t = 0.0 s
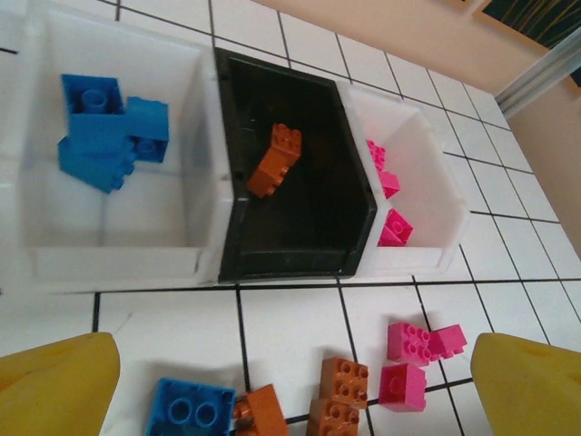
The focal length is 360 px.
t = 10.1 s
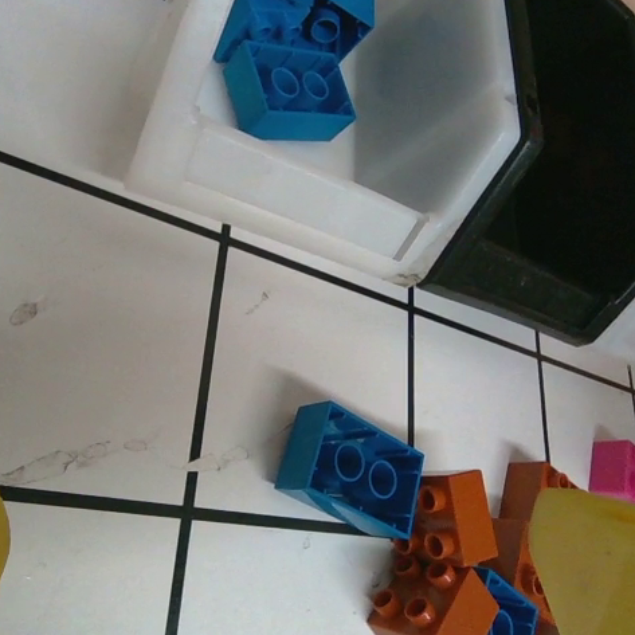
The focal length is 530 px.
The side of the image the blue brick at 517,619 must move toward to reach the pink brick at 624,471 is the right.
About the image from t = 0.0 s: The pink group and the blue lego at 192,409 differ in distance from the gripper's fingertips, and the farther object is the pink group.
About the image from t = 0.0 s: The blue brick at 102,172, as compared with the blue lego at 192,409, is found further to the left in the image.
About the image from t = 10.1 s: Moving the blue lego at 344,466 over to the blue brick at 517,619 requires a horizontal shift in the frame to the right.
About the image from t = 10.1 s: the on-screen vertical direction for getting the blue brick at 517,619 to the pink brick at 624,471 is up
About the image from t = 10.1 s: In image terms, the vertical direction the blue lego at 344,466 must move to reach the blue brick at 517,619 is down.
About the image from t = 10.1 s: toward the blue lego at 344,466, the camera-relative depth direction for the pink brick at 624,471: closer
